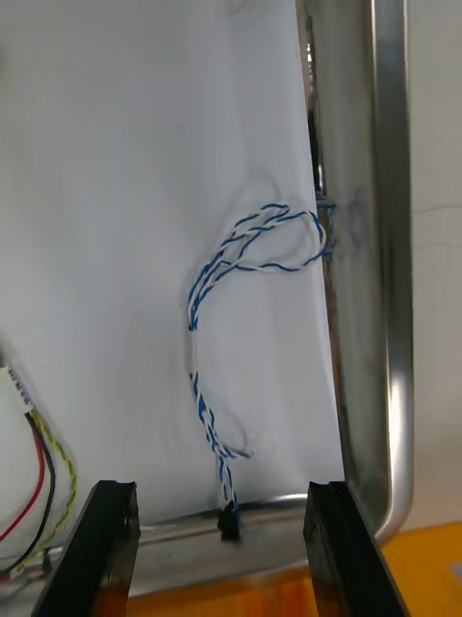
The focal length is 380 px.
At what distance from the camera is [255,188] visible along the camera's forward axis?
0.489 ft

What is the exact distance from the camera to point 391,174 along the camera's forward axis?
0.12 m

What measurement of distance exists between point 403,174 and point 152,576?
20.3 cm

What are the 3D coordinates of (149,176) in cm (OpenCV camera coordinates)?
(-2.8, -5.0, 14.4)

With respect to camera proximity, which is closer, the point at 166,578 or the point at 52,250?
the point at 52,250

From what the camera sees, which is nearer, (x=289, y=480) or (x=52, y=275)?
(x=52, y=275)

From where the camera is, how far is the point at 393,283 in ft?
0.44

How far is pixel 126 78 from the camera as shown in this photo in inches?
5.22

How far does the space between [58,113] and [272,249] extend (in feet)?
0.31

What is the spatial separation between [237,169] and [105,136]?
50mm

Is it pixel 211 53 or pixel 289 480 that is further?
pixel 289 480

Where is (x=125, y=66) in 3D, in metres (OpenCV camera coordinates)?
(-0.034, -0.085, 0.131)

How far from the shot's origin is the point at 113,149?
140 millimetres

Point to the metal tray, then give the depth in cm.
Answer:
(386, 288), 13.5 cm

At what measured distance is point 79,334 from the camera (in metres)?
0.16

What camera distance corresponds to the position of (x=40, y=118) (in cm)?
13.4

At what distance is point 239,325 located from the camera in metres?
0.17

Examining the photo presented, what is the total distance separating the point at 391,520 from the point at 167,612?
0.11 meters
